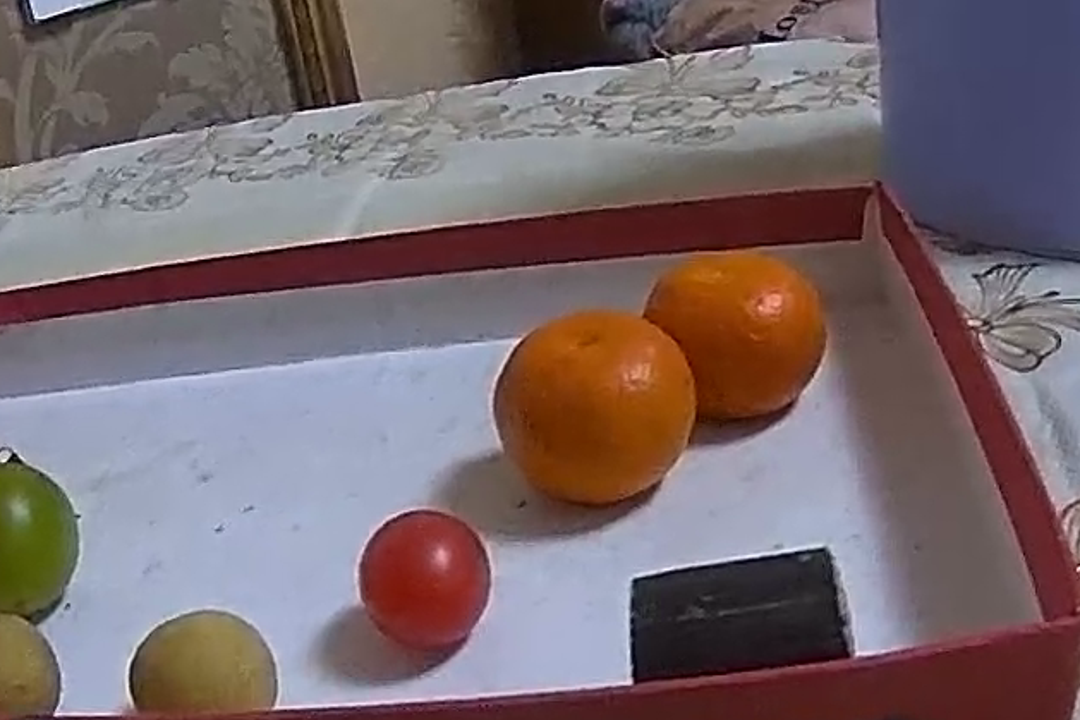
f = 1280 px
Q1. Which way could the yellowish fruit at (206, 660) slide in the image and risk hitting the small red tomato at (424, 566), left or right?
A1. right

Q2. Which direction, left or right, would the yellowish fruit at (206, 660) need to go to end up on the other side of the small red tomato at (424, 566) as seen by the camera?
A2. right

